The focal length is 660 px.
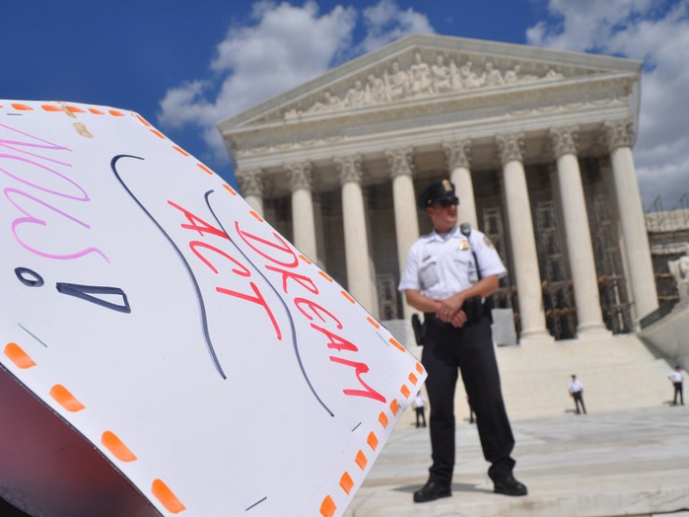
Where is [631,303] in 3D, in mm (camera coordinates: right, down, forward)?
(12286, 1917, 28155)

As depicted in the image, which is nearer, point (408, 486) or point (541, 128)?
point (408, 486)

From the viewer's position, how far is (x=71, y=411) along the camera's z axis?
0.64m

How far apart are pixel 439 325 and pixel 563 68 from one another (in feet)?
93.4

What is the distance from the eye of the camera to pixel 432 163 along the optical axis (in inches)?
1266

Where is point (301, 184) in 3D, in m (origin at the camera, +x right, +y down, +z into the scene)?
(-1.98, -3.41, 30.09)

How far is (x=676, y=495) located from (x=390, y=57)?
1172 inches

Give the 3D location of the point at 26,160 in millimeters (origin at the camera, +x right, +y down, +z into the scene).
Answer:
(-442, -136, 913)

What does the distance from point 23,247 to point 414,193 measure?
33149 mm

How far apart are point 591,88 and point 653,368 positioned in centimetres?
1321

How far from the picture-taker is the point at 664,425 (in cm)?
905

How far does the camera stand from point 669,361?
2267cm

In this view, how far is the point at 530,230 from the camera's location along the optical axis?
2853 cm

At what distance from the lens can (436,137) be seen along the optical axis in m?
29.7

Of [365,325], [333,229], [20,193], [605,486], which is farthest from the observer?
[333,229]

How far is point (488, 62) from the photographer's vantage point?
98.4 ft

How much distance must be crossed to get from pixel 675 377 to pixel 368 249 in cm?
1581

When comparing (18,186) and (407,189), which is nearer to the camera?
(18,186)

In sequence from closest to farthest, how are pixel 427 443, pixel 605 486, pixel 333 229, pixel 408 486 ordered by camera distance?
pixel 605 486 < pixel 408 486 < pixel 427 443 < pixel 333 229

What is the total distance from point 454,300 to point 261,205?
28.6 m

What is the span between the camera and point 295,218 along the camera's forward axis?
97.8 feet

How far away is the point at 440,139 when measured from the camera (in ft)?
97.1

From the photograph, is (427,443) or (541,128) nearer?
(427,443)
